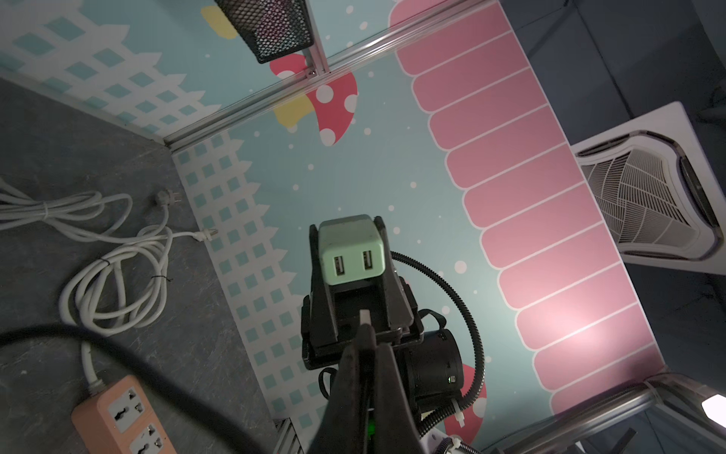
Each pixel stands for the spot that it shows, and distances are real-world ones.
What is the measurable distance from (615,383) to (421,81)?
2.761ft

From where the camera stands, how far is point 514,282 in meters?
0.63

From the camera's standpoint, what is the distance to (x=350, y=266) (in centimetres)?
16.2

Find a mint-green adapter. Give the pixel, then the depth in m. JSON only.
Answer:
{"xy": [350, 251], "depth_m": 0.159}

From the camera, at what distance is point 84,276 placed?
0.33 meters

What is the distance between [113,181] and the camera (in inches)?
17.42

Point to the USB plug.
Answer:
[365,317]

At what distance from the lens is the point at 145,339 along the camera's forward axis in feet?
1.26

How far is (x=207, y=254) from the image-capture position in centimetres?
60.4

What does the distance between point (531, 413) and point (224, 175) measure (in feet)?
3.15

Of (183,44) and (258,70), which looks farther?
(258,70)

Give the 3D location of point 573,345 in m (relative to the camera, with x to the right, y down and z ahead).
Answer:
(0.499, 0.282, 0.611)

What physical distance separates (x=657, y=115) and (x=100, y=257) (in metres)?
2.23

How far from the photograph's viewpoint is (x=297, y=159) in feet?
2.23

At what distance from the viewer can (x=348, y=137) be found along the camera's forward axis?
67.6 centimetres

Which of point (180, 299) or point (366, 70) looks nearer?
point (180, 299)

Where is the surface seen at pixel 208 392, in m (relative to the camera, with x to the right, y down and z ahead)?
(-0.282, 0.288, 0.453)

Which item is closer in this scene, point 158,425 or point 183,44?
point 158,425

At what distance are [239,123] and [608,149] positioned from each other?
2.13 meters
